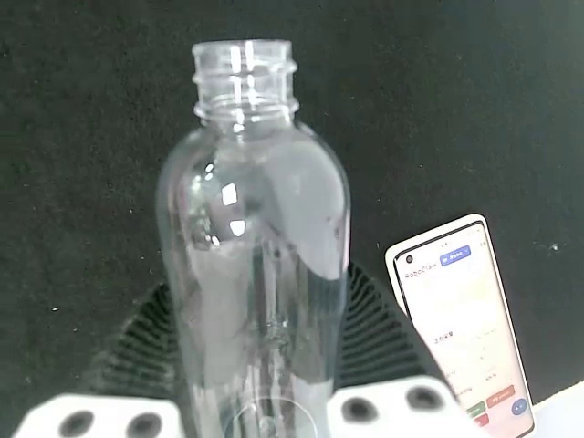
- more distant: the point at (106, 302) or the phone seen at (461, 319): the phone seen at (461, 319)
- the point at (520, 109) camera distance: 27.1 centimetres
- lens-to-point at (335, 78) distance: 23.8 centimetres
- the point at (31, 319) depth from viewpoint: 20.5 centimetres
